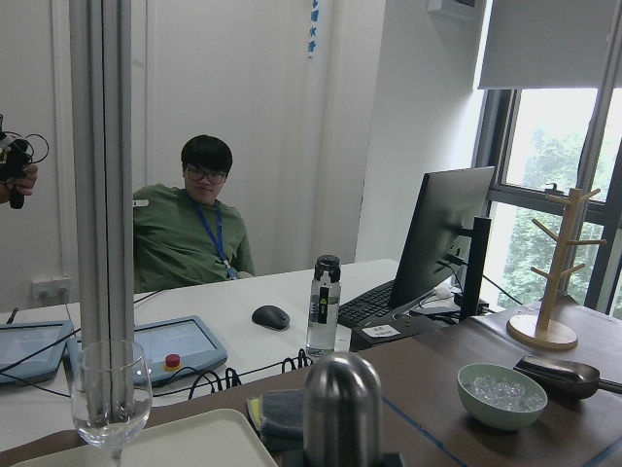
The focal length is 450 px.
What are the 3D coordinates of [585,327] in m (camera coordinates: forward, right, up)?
(1.106, 0.672, -0.224)

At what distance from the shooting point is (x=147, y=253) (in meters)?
1.707

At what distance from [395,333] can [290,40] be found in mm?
1891

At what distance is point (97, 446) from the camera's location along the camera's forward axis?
46.3 centimetres

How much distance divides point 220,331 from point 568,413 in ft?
2.581

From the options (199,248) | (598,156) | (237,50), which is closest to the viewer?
(598,156)

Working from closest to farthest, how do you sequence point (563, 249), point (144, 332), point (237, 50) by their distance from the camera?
1. point (563, 249)
2. point (144, 332)
3. point (237, 50)

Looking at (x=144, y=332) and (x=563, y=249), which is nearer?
(x=563, y=249)

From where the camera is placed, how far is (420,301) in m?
1.378

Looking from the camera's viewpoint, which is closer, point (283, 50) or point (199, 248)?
point (199, 248)

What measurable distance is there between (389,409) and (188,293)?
83.8cm

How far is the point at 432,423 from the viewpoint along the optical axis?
700 mm

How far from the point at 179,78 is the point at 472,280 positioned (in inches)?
65.31

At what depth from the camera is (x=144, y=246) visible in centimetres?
170.7

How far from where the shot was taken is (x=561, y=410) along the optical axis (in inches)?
29.93

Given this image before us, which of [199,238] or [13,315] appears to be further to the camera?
[199,238]

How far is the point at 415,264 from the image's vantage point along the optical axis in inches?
41.21

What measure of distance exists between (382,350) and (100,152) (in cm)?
64.5

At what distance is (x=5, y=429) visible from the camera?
0.767 metres

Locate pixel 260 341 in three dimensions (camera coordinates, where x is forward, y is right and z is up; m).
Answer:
(1.140, -0.127, -0.264)

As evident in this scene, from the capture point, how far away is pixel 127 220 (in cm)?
55.1

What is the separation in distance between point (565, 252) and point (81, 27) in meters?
0.996

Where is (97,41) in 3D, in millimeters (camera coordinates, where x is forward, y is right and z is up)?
(488, -232, 211)
